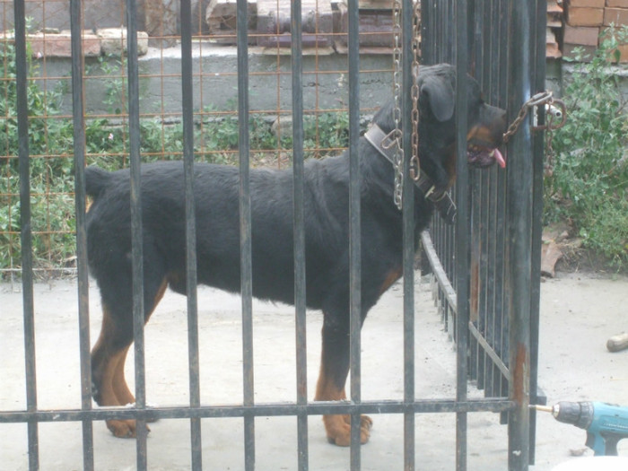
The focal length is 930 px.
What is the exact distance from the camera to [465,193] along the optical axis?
3.34 metres

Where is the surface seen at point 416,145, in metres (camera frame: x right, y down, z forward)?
(0.36, -0.31, 3.27)

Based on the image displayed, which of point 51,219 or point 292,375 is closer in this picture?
point 292,375

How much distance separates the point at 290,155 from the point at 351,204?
4.54 metres

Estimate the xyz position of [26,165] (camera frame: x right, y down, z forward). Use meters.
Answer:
(-1.00, -0.24, 3.24)

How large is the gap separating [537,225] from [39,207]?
14.7 feet

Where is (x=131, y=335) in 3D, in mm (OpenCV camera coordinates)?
(-803, 442, 4105)

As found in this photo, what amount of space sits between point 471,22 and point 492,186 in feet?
2.74

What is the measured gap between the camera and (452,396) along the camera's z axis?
4.70 meters

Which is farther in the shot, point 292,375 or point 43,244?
point 43,244

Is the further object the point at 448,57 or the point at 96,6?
the point at 96,6

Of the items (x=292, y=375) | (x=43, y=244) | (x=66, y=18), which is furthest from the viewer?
(x=66, y=18)

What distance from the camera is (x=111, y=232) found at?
4070 millimetres

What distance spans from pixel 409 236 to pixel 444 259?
224 cm

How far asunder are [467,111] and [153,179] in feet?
4.64

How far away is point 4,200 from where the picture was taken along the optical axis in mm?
7164

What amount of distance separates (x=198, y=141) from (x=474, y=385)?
3882 millimetres

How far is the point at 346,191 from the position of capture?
414 cm

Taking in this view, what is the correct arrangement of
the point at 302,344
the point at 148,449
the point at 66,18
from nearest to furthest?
the point at 302,344 < the point at 148,449 < the point at 66,18

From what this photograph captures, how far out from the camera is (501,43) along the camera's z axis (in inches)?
151

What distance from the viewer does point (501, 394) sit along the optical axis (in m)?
3.97

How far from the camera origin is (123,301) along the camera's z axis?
4074 millimetres

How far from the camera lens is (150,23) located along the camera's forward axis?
29.9 feet
